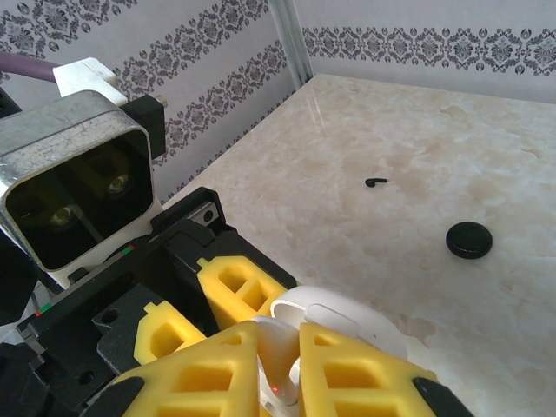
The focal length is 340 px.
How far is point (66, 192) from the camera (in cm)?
9.1
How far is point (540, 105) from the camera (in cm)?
52.5
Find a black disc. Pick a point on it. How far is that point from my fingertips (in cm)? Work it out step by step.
Where the fingertips would meet: pixel (280, 341), depth ≈ 9.3 cm
Black disc: pixel (469, 240), depth ≈ 39.9 cm
Forward = object depth - fingertip depth = 39.9 - 9.3 = 30.6 cm
Right of the fingertips ≈ 22.5 cm
Down from the fingertips ≈ -0.2 cm
Distance = √(forward² + right² + down²) = √(30.6² + 22.5² + (-0.2)²) = 38.0 cm
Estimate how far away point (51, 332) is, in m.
0.115
